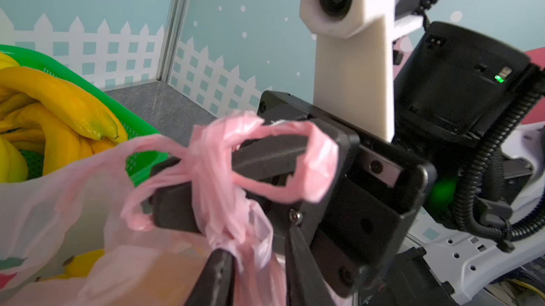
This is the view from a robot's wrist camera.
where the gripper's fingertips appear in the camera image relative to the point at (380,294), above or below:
above
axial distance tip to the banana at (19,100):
25.9 centimeters
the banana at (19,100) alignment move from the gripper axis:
left 35.7 centimeters, down 3.4 centimeters
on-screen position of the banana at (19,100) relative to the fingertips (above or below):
above
